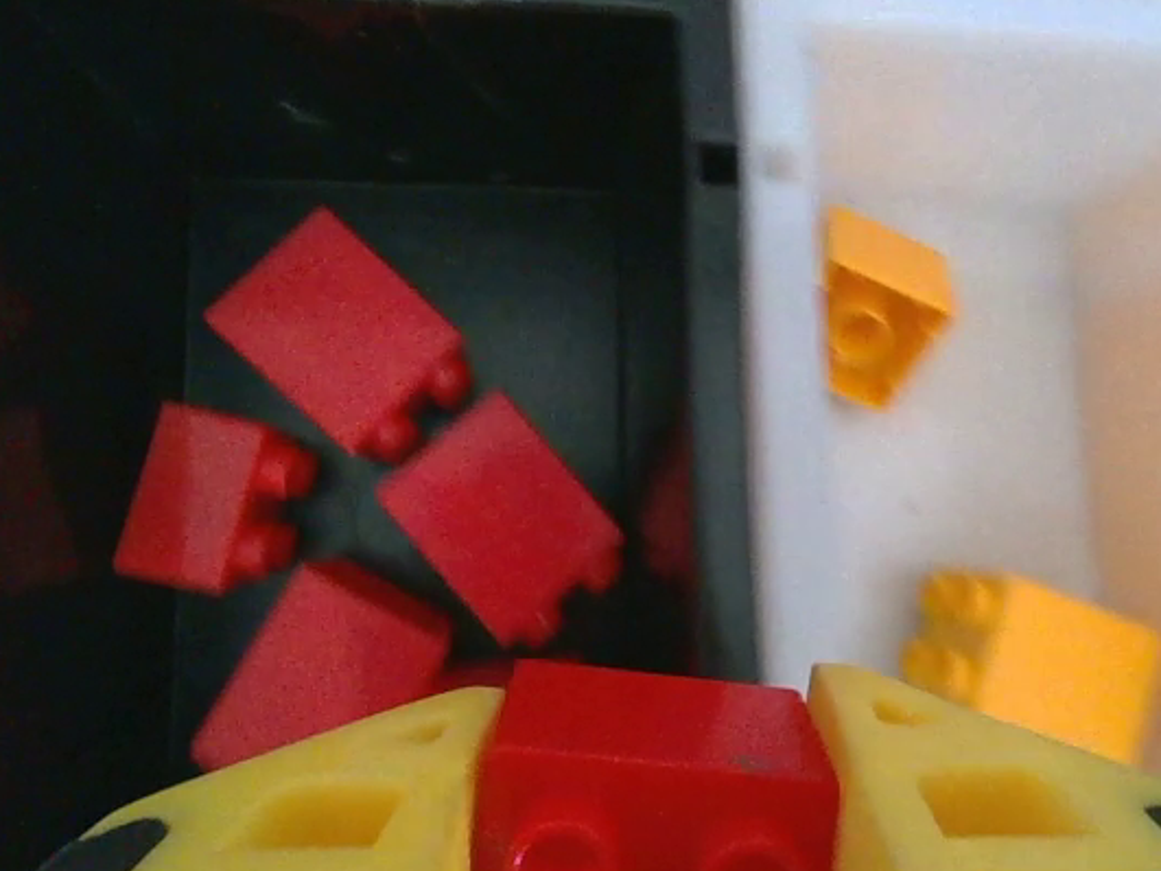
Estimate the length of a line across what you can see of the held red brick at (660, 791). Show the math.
True size ≈ 2.9 cm
Opposite edges: (477, 791), (838, 791)
Size in pixels = 838 - 477 = 361 px
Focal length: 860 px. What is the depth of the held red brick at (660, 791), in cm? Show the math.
Distance = focal length × true size / size in pixels = 860 × 2.9 / 361 = 6.9 cm
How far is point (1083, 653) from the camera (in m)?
0.180
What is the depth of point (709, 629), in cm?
12.6
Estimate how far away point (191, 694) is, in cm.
17.9
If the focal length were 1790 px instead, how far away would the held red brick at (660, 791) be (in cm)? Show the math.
Distance = focal length × true size / size in pixels = 1790 × 2.9 / 361 = 14.4 cm
